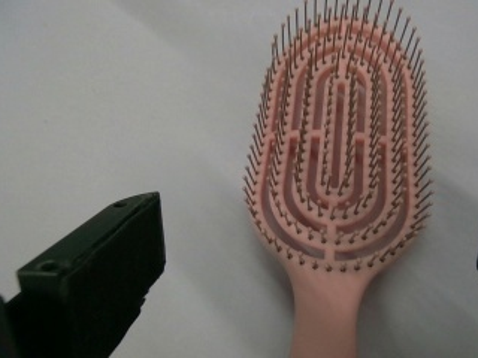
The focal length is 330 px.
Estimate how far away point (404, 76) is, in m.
0.15
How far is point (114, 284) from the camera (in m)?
0.07
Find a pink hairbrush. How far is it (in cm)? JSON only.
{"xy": [338, 191], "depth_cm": 13.0}
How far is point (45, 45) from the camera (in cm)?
19.3
